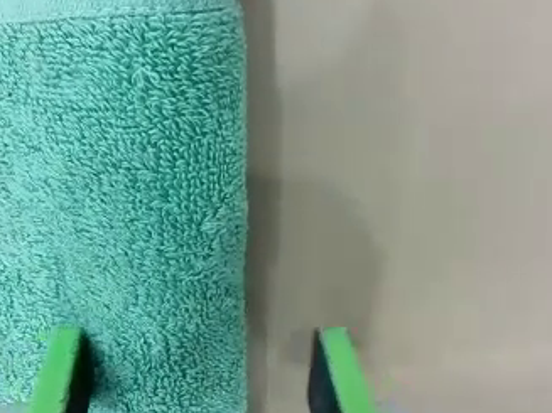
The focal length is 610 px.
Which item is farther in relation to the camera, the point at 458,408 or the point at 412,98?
the point at 458,408

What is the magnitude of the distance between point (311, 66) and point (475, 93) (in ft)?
0.13

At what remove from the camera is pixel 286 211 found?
15.2 centimetres

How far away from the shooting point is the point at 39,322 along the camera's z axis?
0.15m

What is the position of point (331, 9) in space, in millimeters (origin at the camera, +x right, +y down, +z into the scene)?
(13, -44, 134)

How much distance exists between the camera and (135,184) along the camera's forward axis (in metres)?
0.13

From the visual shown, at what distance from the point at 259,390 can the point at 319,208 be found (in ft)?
0.19

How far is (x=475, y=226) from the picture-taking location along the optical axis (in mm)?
143

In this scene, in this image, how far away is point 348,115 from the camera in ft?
0.46

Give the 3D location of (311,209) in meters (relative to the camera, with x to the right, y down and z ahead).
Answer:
(0.009, 0.001, 0.150)

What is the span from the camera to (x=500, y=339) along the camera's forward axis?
15.1 centimetres

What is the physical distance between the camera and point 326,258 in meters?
0.15

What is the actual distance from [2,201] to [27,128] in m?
0.02

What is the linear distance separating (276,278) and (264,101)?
4.6cm

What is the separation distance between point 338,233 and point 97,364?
6.7cm

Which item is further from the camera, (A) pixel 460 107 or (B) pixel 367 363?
(B) pixel 367 363

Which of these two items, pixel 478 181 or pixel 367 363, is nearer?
pixel 478 181

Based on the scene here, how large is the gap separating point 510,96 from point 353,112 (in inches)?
1.46

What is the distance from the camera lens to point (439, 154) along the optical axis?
0.14m

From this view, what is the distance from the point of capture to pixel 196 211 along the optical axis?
0.13 m

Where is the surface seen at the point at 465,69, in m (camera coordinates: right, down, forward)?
(0.043, -0.030, 0.132)
